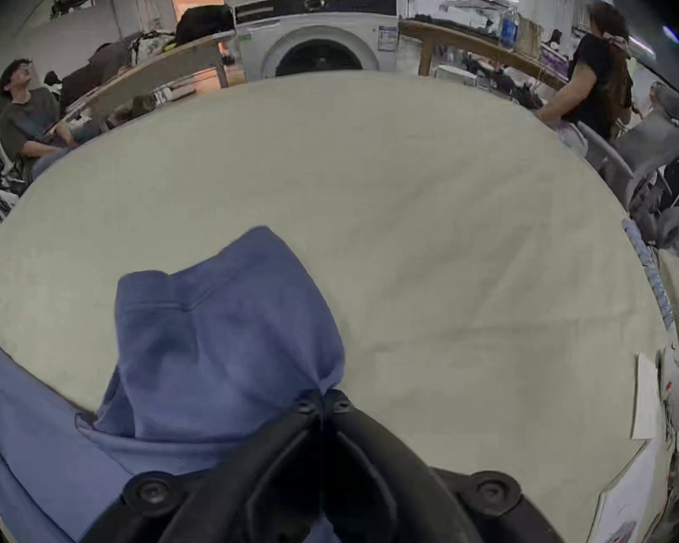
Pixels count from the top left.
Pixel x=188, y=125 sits 331 millimeters from the camera.
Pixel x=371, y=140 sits 253 millimeters from the camera.
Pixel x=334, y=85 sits 421 millimeters from the camera.
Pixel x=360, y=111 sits 310 millimeters from the camera.
